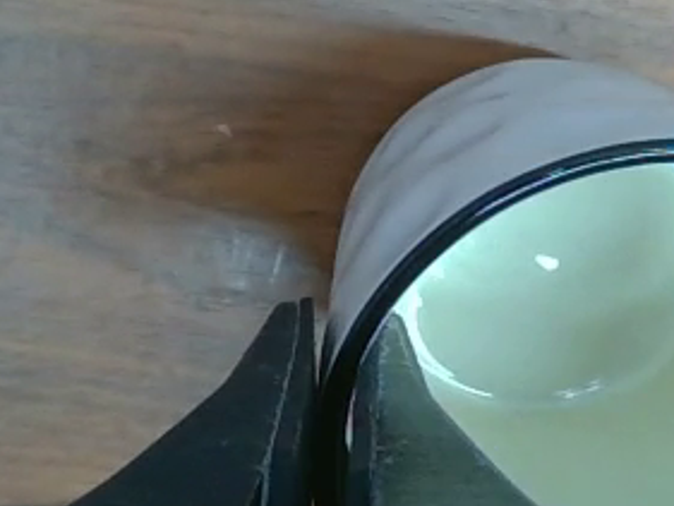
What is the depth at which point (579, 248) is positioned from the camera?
0.657ft

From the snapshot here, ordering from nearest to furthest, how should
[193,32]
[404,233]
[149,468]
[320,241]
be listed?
[149,468] < [404,233] < [193,32] < [320,241]

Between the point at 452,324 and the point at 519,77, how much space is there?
59 millimetres

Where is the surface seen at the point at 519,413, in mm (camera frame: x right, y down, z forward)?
(40, 35, 205)

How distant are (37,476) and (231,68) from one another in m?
0.100

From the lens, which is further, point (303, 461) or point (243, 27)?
point (243, 27)

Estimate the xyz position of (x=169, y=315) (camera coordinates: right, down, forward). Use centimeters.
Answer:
(-3.6, 1.3, 20.4)

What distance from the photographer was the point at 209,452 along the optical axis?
0.090 m

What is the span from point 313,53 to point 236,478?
4.77 inches

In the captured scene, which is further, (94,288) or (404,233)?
(94,288)

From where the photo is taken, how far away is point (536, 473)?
0.601ft

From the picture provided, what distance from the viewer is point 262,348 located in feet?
0.401

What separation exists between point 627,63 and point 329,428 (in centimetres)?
13.6

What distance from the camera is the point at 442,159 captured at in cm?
13.8

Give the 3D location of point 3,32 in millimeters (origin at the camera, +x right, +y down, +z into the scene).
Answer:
(-63, -42, 177)

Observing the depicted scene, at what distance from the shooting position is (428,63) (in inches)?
7.60

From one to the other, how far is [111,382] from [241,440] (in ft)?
0.401

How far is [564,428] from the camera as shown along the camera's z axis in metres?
0.197

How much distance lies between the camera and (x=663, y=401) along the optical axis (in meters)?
0.189

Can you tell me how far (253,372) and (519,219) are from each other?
10.2 cm

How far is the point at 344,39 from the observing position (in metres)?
0.188

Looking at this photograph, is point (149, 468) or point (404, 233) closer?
point (149, 468)

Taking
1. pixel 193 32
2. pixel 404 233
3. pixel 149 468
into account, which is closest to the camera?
pixel 149 468
